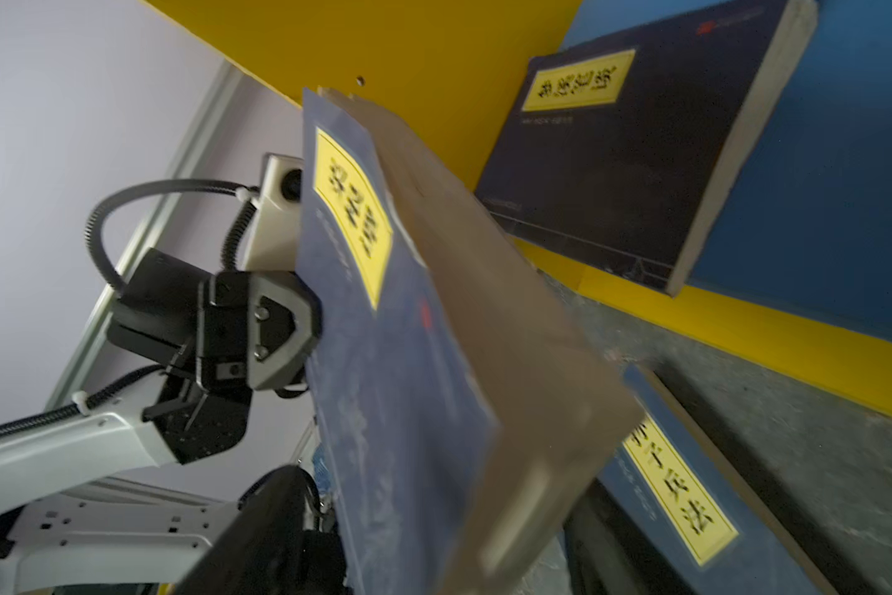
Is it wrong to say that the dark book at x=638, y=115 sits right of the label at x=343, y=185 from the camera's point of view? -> No
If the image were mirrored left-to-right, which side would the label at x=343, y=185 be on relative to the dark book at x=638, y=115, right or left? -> Right
